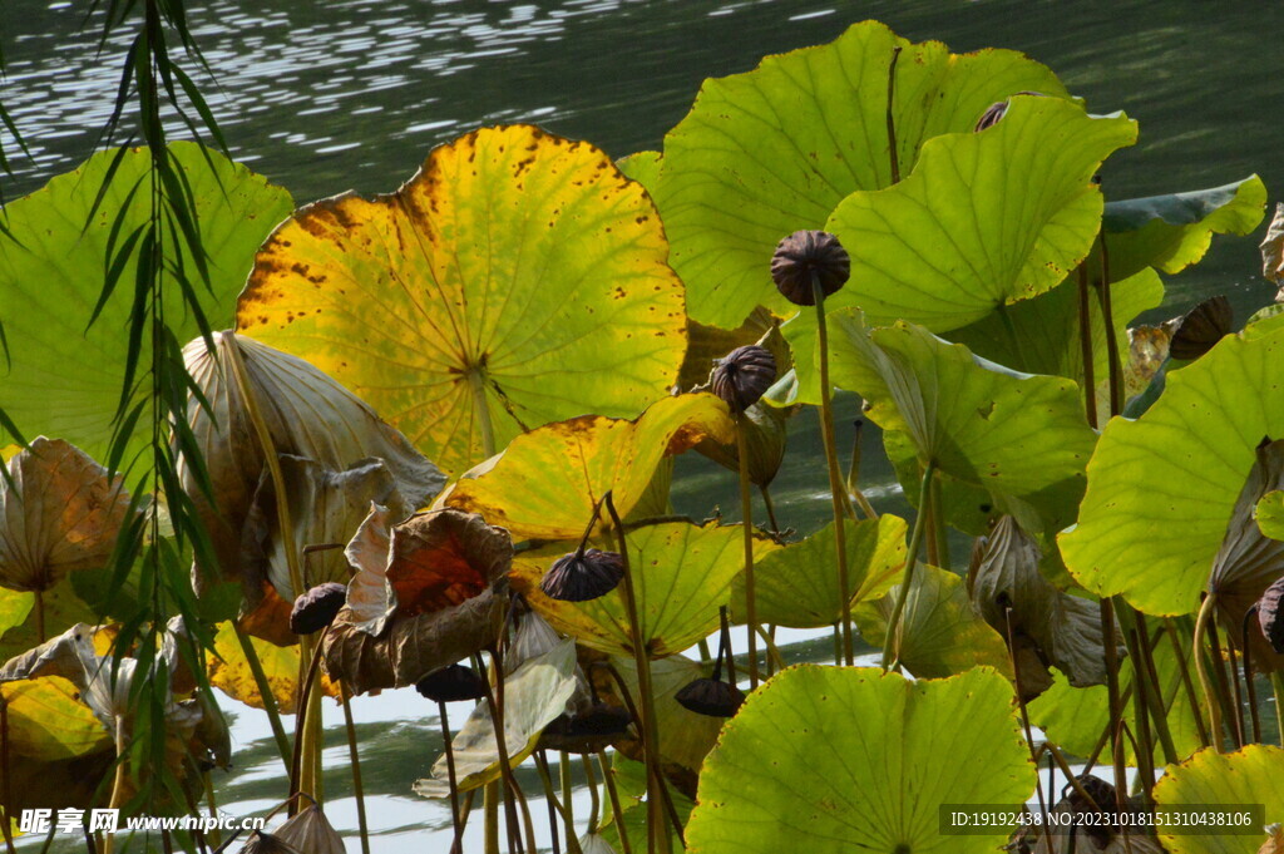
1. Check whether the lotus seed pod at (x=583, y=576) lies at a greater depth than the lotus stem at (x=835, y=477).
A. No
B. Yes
A.
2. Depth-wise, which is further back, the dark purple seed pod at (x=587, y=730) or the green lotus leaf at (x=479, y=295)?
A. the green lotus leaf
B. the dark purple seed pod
A.
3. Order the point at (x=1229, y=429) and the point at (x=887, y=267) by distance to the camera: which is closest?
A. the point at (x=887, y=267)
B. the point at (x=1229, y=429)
B.
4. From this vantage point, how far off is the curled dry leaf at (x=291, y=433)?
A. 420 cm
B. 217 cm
B.
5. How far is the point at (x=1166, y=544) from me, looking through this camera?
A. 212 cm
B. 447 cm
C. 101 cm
A.
